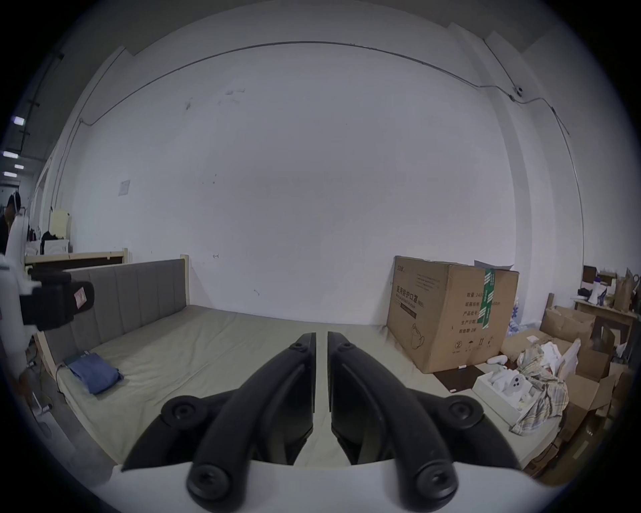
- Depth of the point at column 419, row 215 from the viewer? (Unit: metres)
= 1.22
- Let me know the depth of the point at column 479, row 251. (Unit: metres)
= 1.22
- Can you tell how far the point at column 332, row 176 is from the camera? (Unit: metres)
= 1.20
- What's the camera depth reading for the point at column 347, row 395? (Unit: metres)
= 0.07
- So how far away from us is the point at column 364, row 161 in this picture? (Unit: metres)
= 1.20
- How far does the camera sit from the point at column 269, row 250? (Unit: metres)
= 1.23
